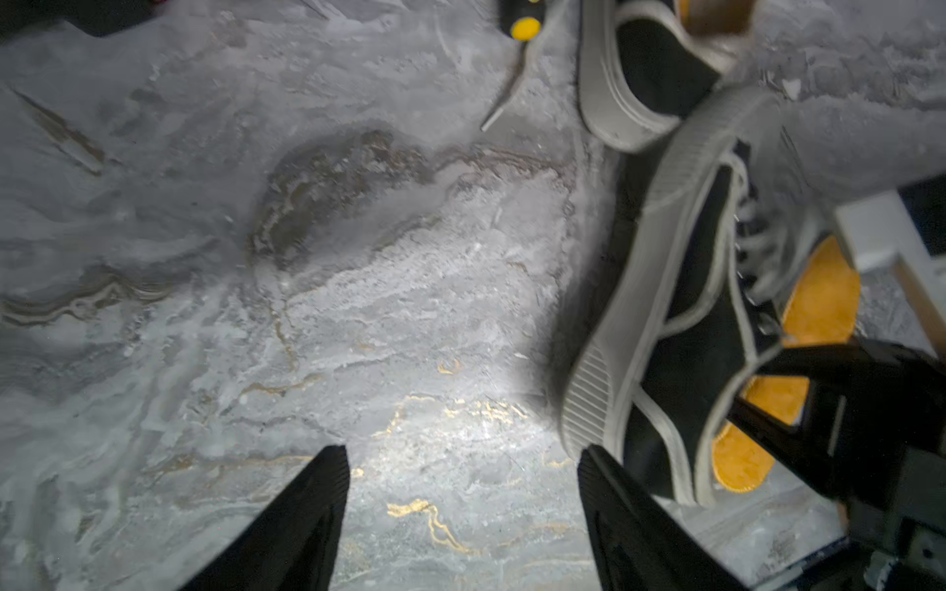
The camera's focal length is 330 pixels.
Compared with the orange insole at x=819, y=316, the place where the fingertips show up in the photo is lower.
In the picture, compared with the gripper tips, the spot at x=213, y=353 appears higher.
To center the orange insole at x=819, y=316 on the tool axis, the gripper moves 31.1 cm to the right and 7.0 cm down.
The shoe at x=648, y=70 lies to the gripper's right.
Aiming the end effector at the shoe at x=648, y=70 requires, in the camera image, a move up.
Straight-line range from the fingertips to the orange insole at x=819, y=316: 36.7 cm.
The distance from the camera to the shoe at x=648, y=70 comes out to 20.1 cm.
